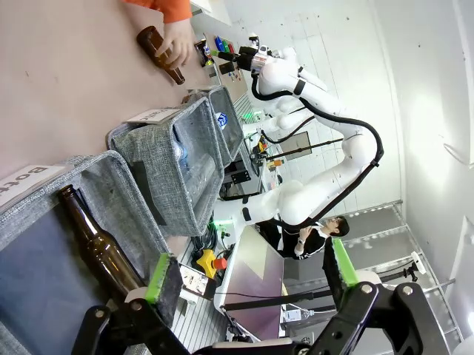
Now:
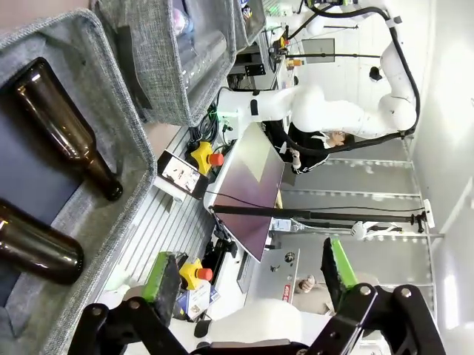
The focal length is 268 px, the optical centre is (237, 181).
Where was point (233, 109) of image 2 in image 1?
[228, 217]
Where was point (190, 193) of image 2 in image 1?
[202, 295]
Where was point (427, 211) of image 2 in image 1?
[416, 261]
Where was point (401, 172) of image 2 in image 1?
[398, 238]
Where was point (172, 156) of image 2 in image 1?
[181, 265]
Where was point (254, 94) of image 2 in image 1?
[244, 202]
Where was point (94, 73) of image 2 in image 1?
[121, 199]
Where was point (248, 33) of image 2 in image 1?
[230, 149]
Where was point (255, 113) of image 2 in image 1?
[248, 219]
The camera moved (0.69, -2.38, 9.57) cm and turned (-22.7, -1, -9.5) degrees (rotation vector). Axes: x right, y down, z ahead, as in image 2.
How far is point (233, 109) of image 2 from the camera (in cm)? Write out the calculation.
Match in image 1: (228, 217)
Lens distortion: small
With the camera's turn undone = (228, 217) rotated by (22.7, 1, 9.5) degrees = (236, 108)
Disparity in x = 236 - 233 = 3 px, too small to triangulate
Estimated depth: about 92.8 cm
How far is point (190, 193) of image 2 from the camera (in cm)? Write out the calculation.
Match in image 1: (202, 295)
Lens distortion: too large to triangulate
Estimated depth: about 66.5 cm
